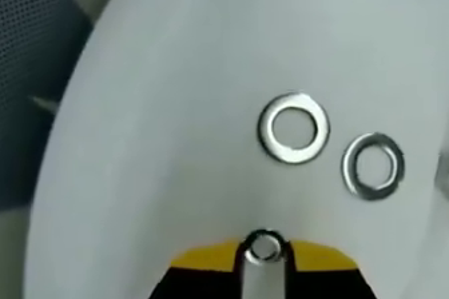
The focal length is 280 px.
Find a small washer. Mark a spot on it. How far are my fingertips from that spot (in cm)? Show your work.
Where the fingertips would meet: pixel (264, 247), depth ~ 12.5 cm
Small washer: pixel (301, 102), depth ~ 14.2 cm
Forward = object depth - fingertip depth = 14.2 - 12.5 = 1.7 cm
Right of the fingertips ~ 1.9 cm
Down from the fingertips ~ -7.0 cm
Total distance = sqrt(forward**2 + right**2 + down**2) = sqrt(1.7**2 + 1.9**2 + (-7.0)**2) = 7.4 cm
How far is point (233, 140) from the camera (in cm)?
13.8
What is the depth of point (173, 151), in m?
0.137
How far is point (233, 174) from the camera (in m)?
0.135
